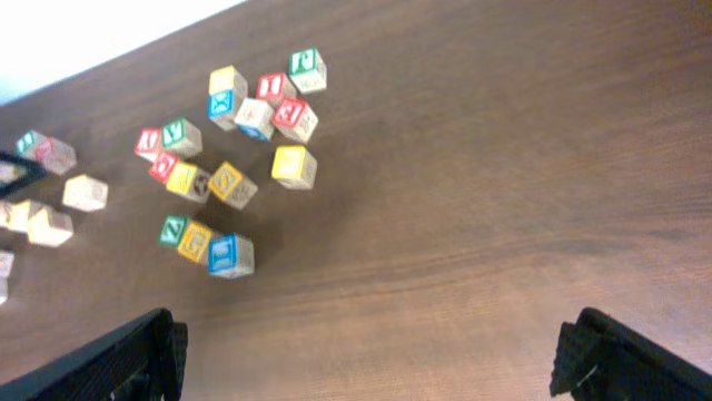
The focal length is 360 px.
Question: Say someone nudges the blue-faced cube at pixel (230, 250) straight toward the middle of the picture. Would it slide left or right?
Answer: right

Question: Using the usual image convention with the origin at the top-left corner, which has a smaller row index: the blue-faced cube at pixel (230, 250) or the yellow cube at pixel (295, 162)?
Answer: the yellow cube

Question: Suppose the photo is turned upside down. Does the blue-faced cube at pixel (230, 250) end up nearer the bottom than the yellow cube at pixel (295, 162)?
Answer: no

